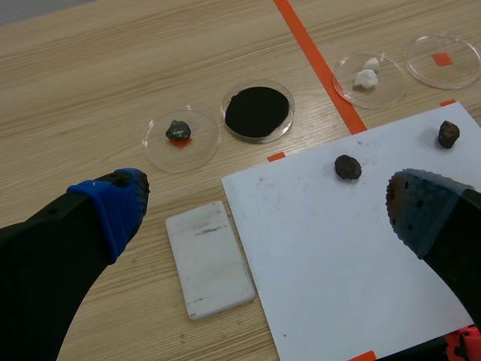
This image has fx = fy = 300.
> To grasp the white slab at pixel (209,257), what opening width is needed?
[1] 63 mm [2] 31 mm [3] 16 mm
[1] 63 mm
